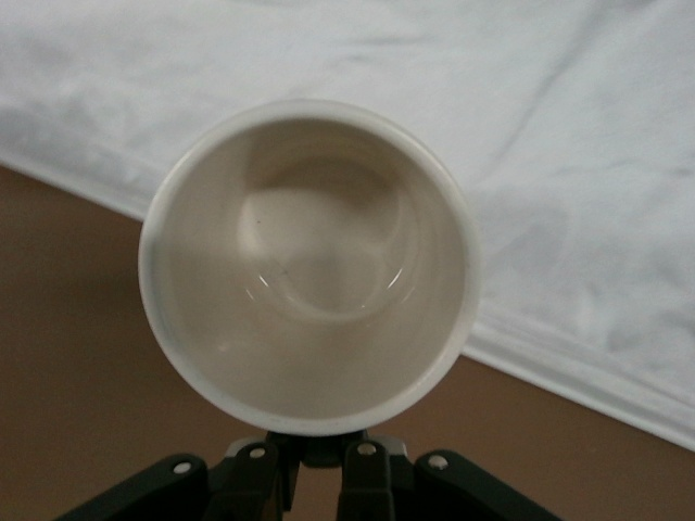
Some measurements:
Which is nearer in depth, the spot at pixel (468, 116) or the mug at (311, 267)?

the mug at (311, 267)

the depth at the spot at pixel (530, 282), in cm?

33.7 cm

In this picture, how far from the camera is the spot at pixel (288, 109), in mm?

123 mm

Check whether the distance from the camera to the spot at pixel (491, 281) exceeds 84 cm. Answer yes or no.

no

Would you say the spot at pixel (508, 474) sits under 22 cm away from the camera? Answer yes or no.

no

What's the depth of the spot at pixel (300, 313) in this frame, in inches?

8.2 in

